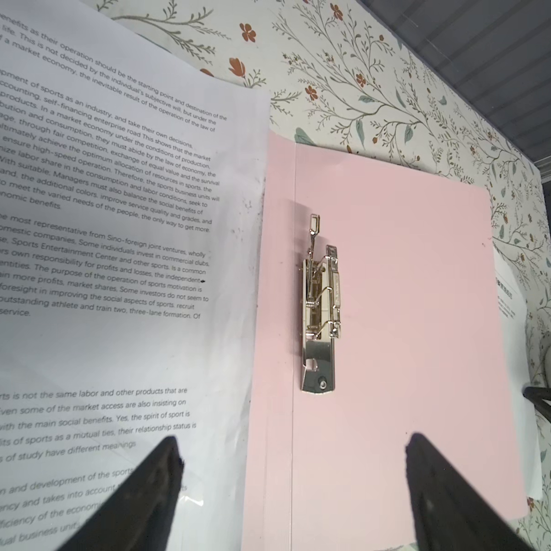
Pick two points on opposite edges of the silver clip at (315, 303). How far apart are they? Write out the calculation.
Actual size ≈ 3.1 cm
Edges: (302, 303), (340, 304)
Size in pixels = √((340 - 302)² + (304 - 303)²) = 38 px
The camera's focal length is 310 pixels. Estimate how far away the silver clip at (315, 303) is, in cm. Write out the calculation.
Distance = focal length · actual size / size in pixels = 310 · 3.1 / 38 = 25.3 cm
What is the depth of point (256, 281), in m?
0.225
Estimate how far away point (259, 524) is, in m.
0.205
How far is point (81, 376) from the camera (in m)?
0.165
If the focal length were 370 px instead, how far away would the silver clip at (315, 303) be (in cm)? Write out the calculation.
Distance = focal length · actual size / size in pixels = 370 · 3.1 / 38 = 30.2 cm
